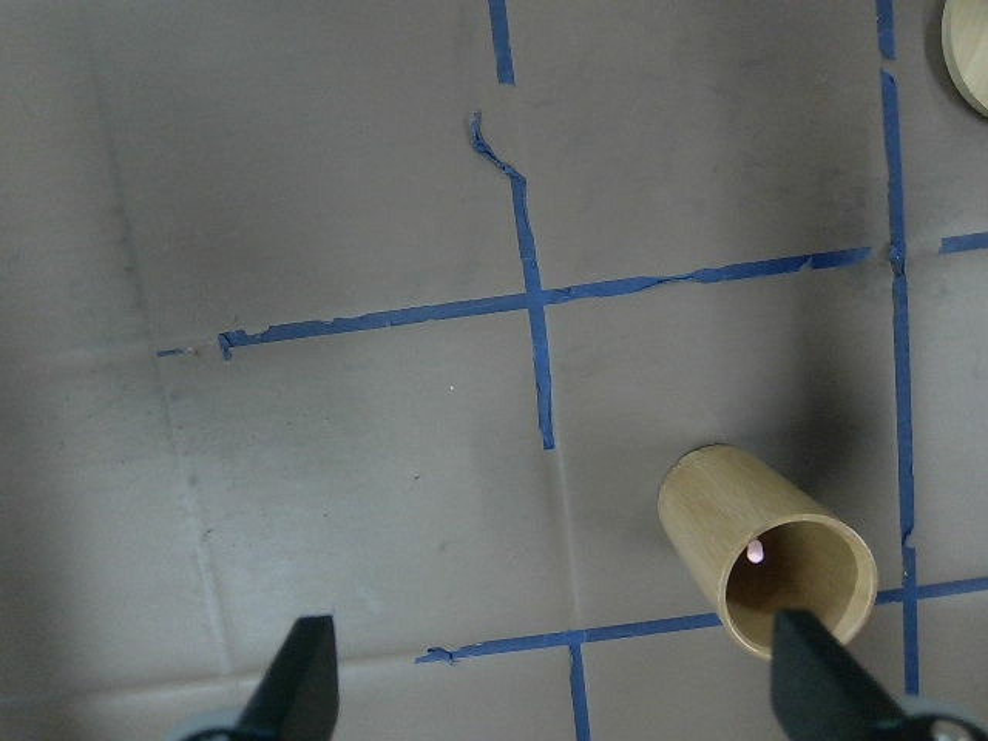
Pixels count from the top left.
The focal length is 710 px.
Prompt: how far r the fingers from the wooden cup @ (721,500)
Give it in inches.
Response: 10.5 inches

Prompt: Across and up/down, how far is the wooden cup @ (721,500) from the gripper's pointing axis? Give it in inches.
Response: right 4.5 inches, then down 1.5 inches

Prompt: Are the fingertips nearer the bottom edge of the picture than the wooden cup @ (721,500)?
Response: yes

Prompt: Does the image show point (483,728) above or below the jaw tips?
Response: below

